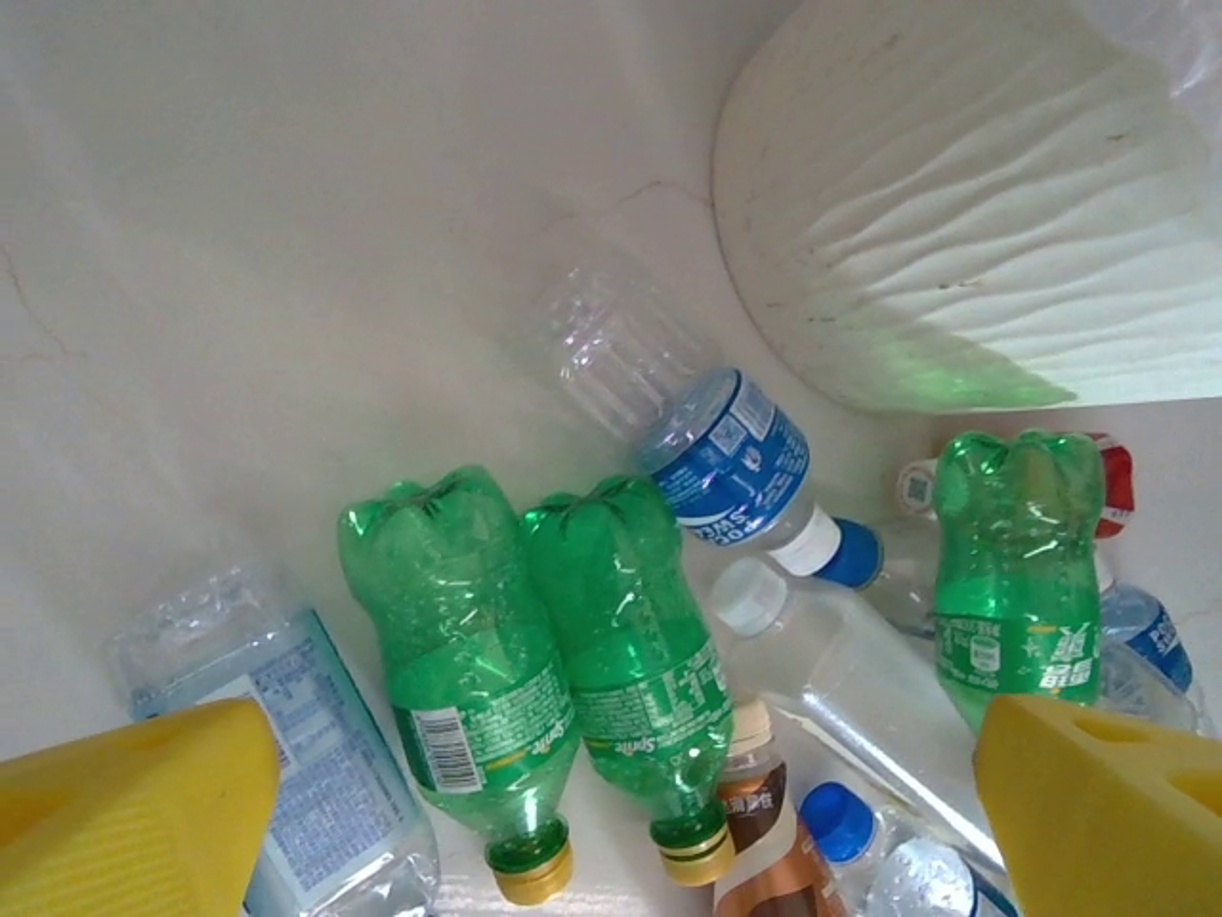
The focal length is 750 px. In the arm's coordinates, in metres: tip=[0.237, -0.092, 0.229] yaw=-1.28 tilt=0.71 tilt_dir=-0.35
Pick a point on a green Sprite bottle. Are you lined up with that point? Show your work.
Green Sprite bottle: pixel (1020, 505)
Spot straight below the gripper: (388, 617)
Offset right in the picture ≈ 0.227 m
Offset up in the picture ≈ 0.035 m
Picture right, in the arm's axes = (cos(yaw), sin(yaw)) = (cos(-1.28), sin(-1.28)) = (0.287, -0.958)
Picture up, in the arm's axes = (-sin(yaw), cos(yaw)) = (0.958, 0.287)
Move = offset right × picture right + offset up × picture up = 0.227 × (0.287, -0.958) + 0.035 × (0.958, 0.287) = (0.099, -0.207) m
Goal = tip + move = (0.237, -0.092) + (0.099, -0.207) = (0.336, -0.299) m
Length of the move = √(0.099² + (-0.207)²) = 0.229 m
Lined up (within 0.02 m)? 0.229 ≥ 0.02, so no
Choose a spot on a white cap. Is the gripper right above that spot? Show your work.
White cap: pixel (749, 593)
Spot straight below the gripper: (388, 617)
Offset right in the picture ≈ 0.149 m
Offset up in the picture ≈ 0.001 m
Picture right, in the arm's axes = (cos(yaw), sin(yaw)) = (cos(-1.28), sin(-1.28)) = (0.287, -0.958)
Picture up, in the arm's axes = (-sin(yaw), cos(yaw)) = (0.958, 0.287)
Move = offset right × picture right + offset up × picture up = 0.149 × (0.287, -0.958) + 0.001 × (0.958, 0.287) = (0.044, -0.142) m
Goal = tip + move = (0.237, -0.092) + (0.044, -0.142) = (0.281, -0.234) m
Length of the move = √(0.044² + (-0.142)²) = 0.149 m
Lined up (within 0.02 m)? 0.149 ≥ 0.02, so no
